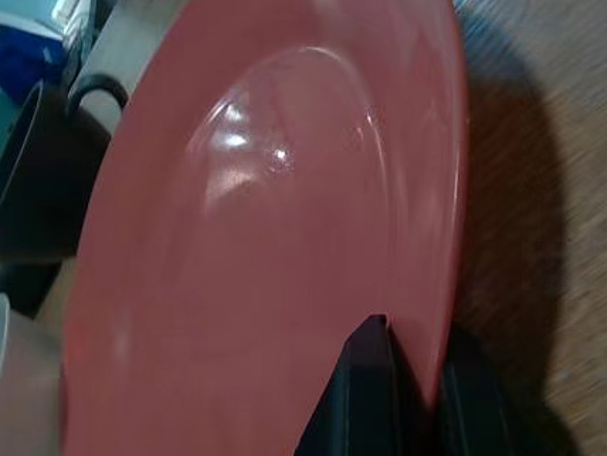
At what distance from the camera does the spot at pixel (448, 178) appear? I need it in cm. Answer in JSON.
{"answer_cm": 8.5}
Work out how far the spot at pixel (505, 425) is from the camera's viewpoint. I need it in cm. Answer in JSON.
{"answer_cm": 6.9}
what depth is the spot at pixel (380, 158) at
I need it in cm. Answer in JSON.
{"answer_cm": 12.9}
Which is nearer to us in this shot, the spot at pixel (331, 3) or the spot at pixel (206, 299)? Answer in JSON.
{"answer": "spot at pixel (331, 3)"}
What's farther from the viewpoint: the spot at pixel (285, 380) or the spot at pixel (437, 266)? Answer in JSON.
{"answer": "spot at pixel (285, 380)"}
For the log: distance between the spot at pixel (437, 266) and the spot at pixel (380, 158)? I need it in cm. Answer in JSON.
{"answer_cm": 4.9}
